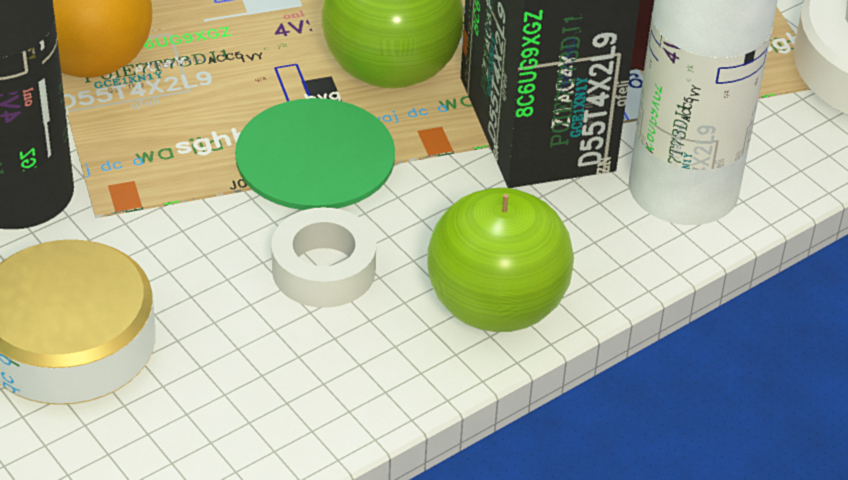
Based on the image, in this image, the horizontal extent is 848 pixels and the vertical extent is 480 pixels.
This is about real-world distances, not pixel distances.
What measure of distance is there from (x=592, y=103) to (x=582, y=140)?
0.084 feet

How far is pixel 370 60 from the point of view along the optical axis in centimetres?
111.6

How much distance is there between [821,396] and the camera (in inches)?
73.98

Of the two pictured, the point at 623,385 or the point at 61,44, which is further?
the point at 623,385

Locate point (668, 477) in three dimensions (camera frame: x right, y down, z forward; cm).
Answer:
(21.5, 20.9, 180.5)

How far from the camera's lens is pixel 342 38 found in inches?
44.01

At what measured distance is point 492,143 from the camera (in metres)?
1.12

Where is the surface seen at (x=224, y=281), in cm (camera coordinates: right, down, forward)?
(-10.2, 2.1, 104.7)

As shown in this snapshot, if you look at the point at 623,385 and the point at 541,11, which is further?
the point at 623,385

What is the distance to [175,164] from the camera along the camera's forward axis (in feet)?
3.63

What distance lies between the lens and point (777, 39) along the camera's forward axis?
3.938ft

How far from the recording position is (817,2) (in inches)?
46.04

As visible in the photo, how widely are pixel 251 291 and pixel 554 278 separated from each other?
159 mm

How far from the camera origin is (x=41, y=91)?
1.02 m

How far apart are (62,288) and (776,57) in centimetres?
44.6

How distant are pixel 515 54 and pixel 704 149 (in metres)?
0.11

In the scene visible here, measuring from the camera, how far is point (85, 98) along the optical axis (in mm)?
1141

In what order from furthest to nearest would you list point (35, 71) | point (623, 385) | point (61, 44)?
point (623, 385) > point (61, 44) > point (35, 71)

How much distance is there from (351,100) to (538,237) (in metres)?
0.20

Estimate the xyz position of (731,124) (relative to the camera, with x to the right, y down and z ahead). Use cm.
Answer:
(15.6, -5.9, 104.3)

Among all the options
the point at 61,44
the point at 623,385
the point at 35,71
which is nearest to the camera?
the point at 35,71

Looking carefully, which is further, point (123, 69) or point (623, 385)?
point (623, 385)

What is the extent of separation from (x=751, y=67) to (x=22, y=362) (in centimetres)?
38.4
